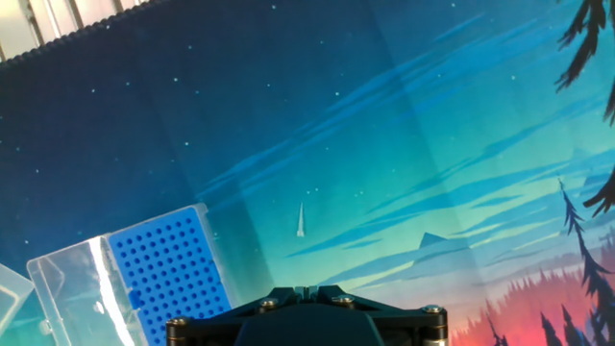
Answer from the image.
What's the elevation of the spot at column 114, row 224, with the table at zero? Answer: 0.0 centimeters.
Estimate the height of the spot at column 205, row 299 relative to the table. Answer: 3.3 centimeters.
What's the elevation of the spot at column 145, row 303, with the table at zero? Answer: 3.2 centimeters.
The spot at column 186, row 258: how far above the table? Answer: 3.4 centimeters.
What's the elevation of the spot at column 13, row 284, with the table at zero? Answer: 2.0 centimeters.
